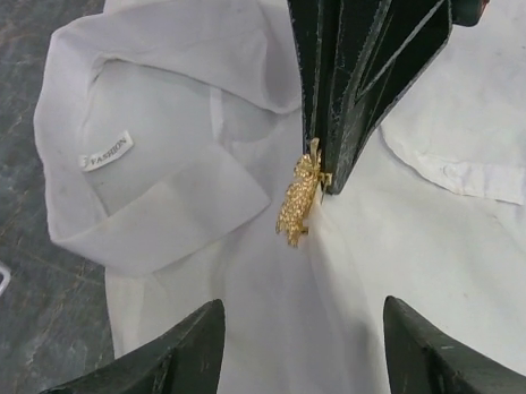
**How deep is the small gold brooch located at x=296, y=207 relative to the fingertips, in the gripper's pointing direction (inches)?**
approx. 1.5 in

